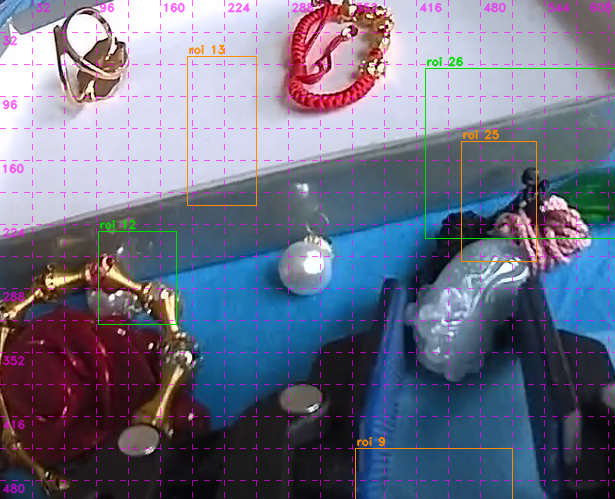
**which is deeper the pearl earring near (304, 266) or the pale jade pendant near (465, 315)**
the pearl earring

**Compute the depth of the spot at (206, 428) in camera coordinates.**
12.6 cm

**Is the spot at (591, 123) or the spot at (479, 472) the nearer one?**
the spot at (479, 472)

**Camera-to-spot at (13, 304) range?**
14.4 cm

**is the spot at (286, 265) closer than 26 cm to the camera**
yep

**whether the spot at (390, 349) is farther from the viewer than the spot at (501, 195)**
nope

